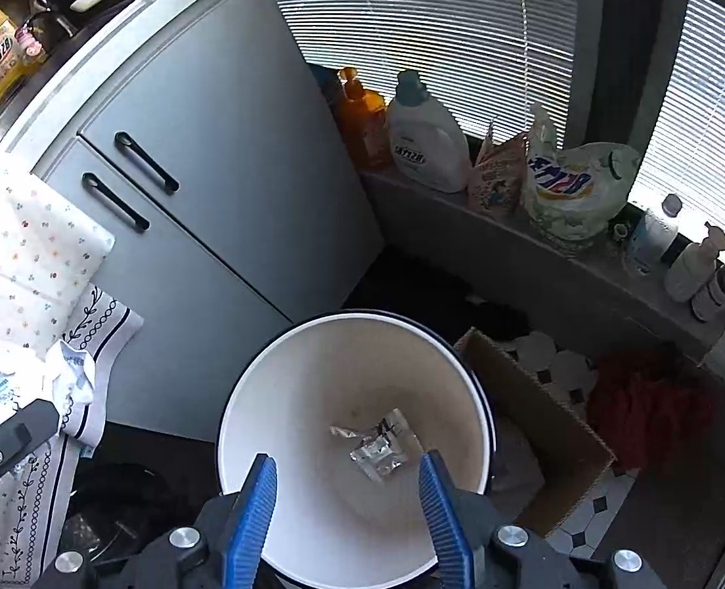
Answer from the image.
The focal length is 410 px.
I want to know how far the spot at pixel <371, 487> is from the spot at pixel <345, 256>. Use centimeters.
about 59.1 centimetres
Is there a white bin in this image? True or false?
true
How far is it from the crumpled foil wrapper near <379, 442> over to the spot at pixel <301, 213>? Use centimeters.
about 45.2 centimetres
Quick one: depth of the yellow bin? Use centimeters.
not visible
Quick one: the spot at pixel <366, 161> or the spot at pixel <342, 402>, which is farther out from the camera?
the spot at pixel <366, 161>
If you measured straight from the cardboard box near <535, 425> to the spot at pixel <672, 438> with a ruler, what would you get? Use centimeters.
about 34.9 centimetres
